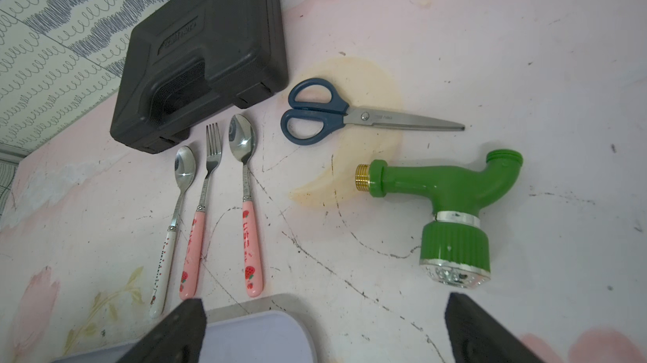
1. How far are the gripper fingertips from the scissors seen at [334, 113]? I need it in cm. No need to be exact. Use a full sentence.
The distance separating the scissors seen at [334, 113] from the fingertips is 18 centimeters.
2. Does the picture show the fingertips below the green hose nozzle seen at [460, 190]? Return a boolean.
True.
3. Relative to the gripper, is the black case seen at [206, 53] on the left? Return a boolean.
True
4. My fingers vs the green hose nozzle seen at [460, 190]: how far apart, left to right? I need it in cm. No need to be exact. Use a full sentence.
The lateral offset of the green hose nozzle seen at [460, 190] from the gripper fingertips is 9 centimeters right.
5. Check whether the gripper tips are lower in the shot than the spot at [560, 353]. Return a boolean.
False.
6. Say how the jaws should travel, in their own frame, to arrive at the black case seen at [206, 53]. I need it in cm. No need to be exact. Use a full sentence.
Using the gripper's own axes, the move from the fingertips to the black case seen at [206, 53] is 13 centimeters left, 6 centimeters up and 24 centimeters forward.
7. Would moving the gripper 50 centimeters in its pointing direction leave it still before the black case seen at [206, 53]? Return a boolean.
False
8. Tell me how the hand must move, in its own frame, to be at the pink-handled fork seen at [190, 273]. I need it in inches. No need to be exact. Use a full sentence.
The hand-frame displacement from the fingertips to the pink-handled fork seen at [190, 273] is 5 inches left, 5 inches down and 5 inches forward.
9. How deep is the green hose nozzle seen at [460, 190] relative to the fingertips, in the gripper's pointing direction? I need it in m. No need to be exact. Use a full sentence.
The forward distance from the fingertips along the gripper's pointing direction to the green hose nozzle seen at [460, 190] is 0.08 meters.
